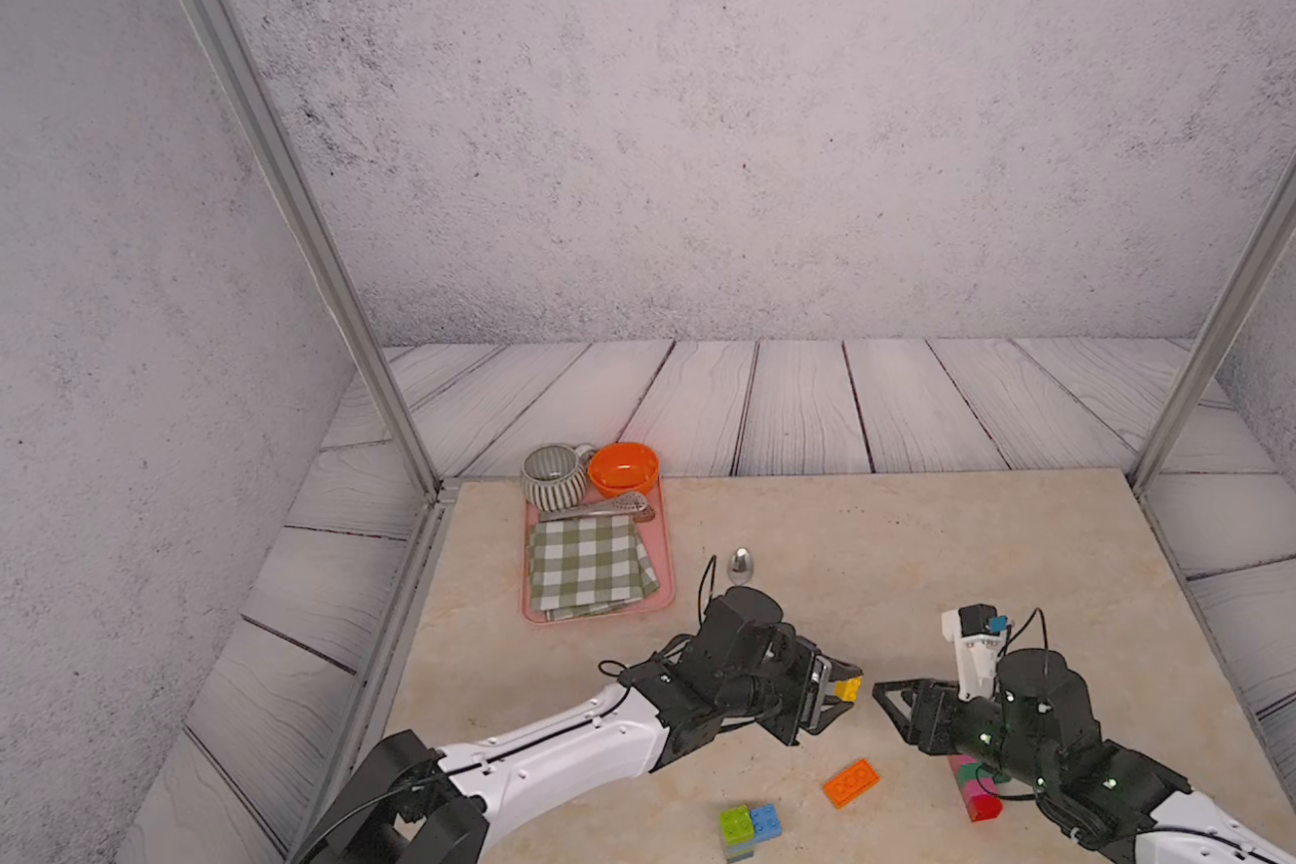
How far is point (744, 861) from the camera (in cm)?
84.5
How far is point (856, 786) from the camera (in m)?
0.902
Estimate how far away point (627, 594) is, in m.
1.072
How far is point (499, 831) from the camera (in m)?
0.481
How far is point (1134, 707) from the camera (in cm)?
97.5
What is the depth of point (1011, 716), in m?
0.631
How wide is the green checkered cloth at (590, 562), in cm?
18.1
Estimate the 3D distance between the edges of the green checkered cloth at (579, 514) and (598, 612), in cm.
17.0
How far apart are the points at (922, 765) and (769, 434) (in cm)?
55.9
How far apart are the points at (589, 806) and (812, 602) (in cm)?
40.9
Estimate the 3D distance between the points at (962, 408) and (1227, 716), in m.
0.553
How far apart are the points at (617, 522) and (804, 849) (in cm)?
54.8
